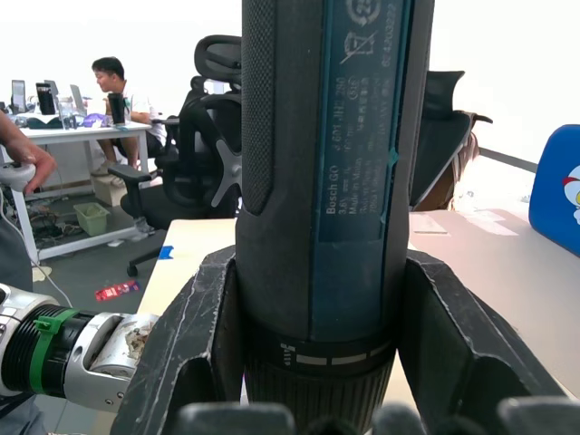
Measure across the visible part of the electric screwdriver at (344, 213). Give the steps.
Physical size ≈ 3.1 cm
Edges: (242, 210), (407, 215)
Size in pixels = √((407 − 242)² + (215 − 210)²) = 165 px
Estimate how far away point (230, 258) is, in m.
0.079
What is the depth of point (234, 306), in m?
0.072
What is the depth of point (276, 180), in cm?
6.2
